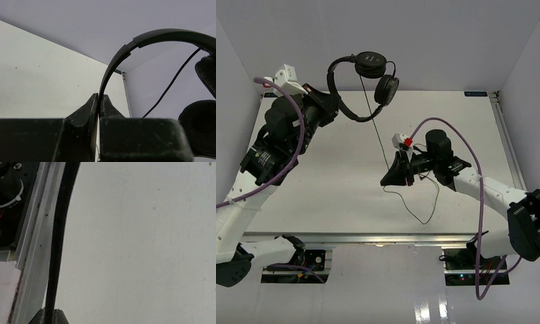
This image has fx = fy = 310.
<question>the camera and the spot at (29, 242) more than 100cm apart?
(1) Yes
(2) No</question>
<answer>(2) No</answer>
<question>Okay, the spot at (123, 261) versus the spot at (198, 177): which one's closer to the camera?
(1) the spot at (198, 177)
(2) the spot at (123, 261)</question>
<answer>(2) the spot at (123, 261)</answer>
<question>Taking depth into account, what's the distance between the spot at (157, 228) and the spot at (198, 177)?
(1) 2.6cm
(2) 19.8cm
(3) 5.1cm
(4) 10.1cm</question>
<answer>(4) 10.1cm</answer>
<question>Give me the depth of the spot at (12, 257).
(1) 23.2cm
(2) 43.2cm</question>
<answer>(2) 43.2cm</answer>
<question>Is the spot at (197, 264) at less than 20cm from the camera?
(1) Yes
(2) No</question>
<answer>(2) No</answer>
